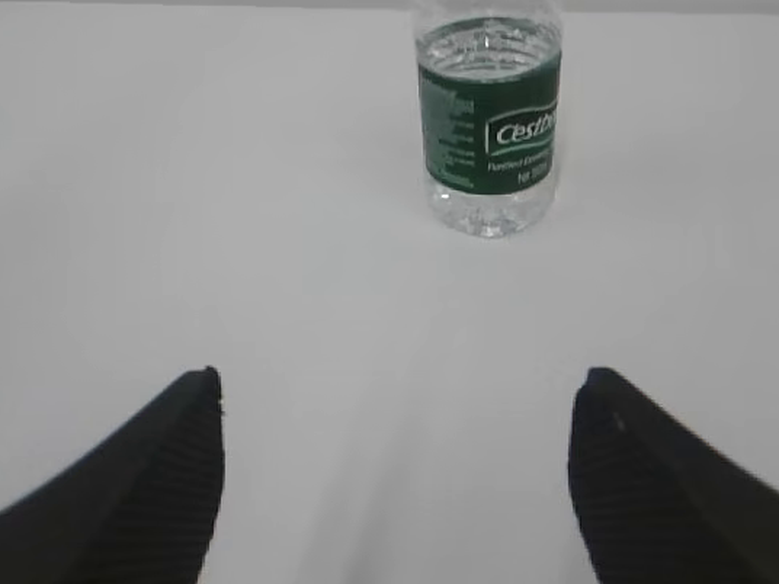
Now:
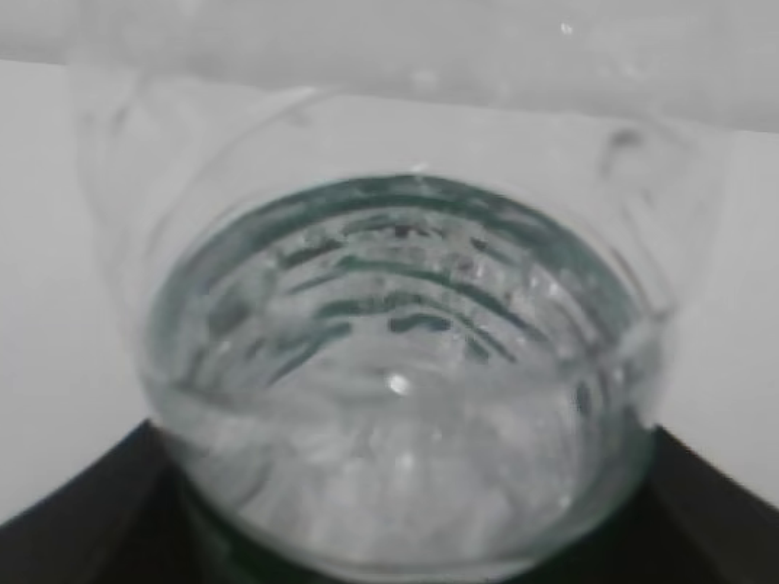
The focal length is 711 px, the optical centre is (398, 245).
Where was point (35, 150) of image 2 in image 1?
[287, 49]
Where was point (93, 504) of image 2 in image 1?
on the gripper
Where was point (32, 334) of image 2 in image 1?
[323, 122]
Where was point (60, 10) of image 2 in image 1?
out of view
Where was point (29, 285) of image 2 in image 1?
[313, 105]
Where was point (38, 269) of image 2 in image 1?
[314, 99]
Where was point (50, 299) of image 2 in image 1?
[325, 110]
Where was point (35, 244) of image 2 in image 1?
[308, 90]
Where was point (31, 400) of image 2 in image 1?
[333, 143]
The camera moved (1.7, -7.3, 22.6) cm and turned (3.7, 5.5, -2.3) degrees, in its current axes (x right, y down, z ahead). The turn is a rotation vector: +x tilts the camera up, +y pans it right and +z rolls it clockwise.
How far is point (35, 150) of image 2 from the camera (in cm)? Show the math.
In image 1: (287, 49)
Lens distortion: small
With the camera's turn undone = (287, 49) rotated by (-3.7, -5.5, 2.3) degrees = (225, 89)
Parallax in x = 225 - 35 = 190 px
Pixels from centre = 225 - 398 = -173 px
Depth = (focal length × move right - pixels from centre × move ahead) / parallax = (711 × 1.7 - (-173) × 22.6) / 190 = (1208.7 - (-3909.8)) / 190 = 5118.5 / 190 = 26.9 cm
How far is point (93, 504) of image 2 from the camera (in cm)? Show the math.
In image 1: it moves with the camera, so can't triangulate
Estimated depth ≈ 7.7 cm
